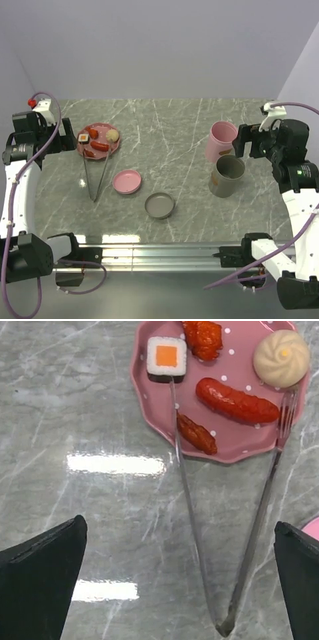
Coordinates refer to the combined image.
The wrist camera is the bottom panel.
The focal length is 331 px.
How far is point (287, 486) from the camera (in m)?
0.385
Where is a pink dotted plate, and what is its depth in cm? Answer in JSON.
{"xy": [153, 394], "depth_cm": 35.5}
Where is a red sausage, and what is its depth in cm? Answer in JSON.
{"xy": [237, 402], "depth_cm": 34.2}
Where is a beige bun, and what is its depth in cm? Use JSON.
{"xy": [282, 359], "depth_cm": 33.6}
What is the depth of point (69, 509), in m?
0.351
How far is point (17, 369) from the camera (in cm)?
34.6
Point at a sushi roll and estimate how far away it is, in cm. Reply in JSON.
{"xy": [167, 359], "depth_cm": 33.6}
